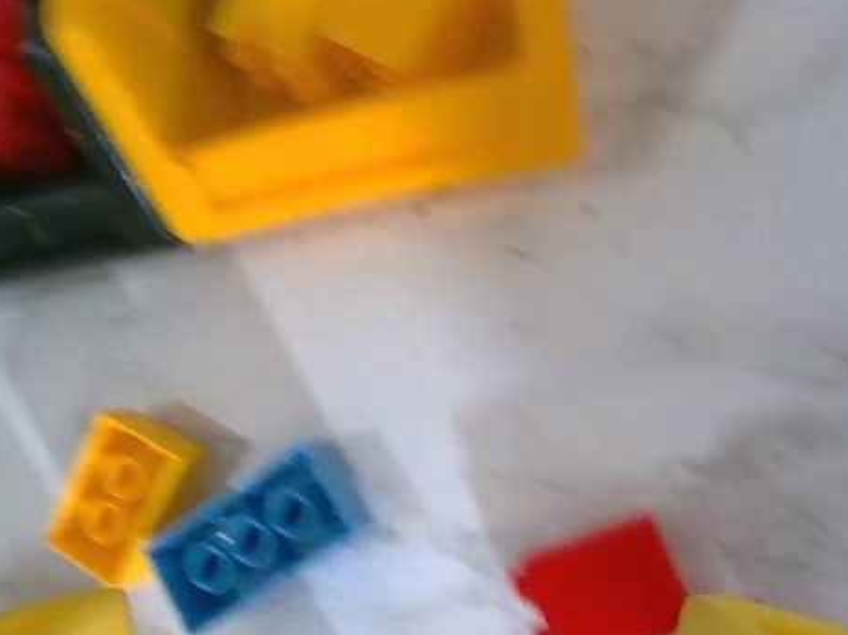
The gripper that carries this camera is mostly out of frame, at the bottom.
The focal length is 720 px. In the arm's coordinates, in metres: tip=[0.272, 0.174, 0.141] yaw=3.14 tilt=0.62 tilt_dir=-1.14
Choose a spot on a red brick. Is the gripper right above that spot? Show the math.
Red brick: at (602, 591)
Spot straight below the gripper: (531, 524)
Gap right in the image: about 0.021 m
Gap up in the image: about -0.015 m
Image right, in the arm's axes = (cos(yaw), sin(yaw)) = (cos(3.14), sin(3.14)) = (-1.000, 0.002)
Image up, in the arm's axes = (-sin(yaw), cos(yaw)) = (-0.002, -1.000)
Move = gap right * image right + gap up * image up = 0.021 * (-1.000, 0.002) + (-0.015) * (-0.002, -1.000) = (-0.021, 0.015) m
New position = tip + move = (0.272, 0.174) + (-0.021, 0.015) = (0.251, 0.189) m
Distance to move = sqrt((-0.021)^2 + 0.015^2) = 0.026 m
Lined up (within 0.02 m)? 0.026 >= 0.02, so no
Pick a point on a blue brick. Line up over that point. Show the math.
Blue brick: at (257, 536)
Spot straight below the gripper: (531, 524)
Gap right in the image: about -0.079 m
Gap up in the image: about -0.004 m
Image right, in the arm's axes = (cos(yaw), sin(yaw)) = (cos(3.14), sin(3.14)) = (-1.000, 0.002)
Image up, in the arm's axes = (-sin(yaw), cos(yaw)) = (-0.002, -1.000)
Move = gap right * image right + gap up * image up = -0.079 * (-1.000, 0.002) + (-0.004) * (-0.002, -1.000) = (0.079, 0.004) m
New position = tip + move = (0.272, 0.174) + (0.079, 0.004) = (0.351, 0.178) m
Distance to move = sqrt(0.079^2 + 0.004^2) = 0.079 m
Lined up to begin with (within 0.02 m)? 0.079 >= 0.02, so no
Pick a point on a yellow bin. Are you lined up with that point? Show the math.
Yellow bin: at (368, 147)
Spot straight below the gripper: (531, 524)
Gap right in the image: about -0.036 m
Gap up in the image: about 0.103 m
Image right, in the arm's axes = (cos(yaw), sin(yaw)) = (cos(3.14), sin(3.14)) = (-1.000, 0.002)
Image up, in the arm's axes = (-sin(yaw), cos(yaw)) = (-0.002, -1.000)
Move = gap right * image right + gap up * image up = -0.036 * (-1.000, 0.002) + 0.103 * (-0.002, -1.000) = (0.036, -0.103) m
New position = tip + move = (0.272, 0.174) + (0.036, -0.103) = (0.308, 0.071) m
Distance to move = sqrt(0.036^2 + (-0.103)^2) = 0.109 m
Lined up (within 0.02 m)? 0.109 >= 0.02, so no
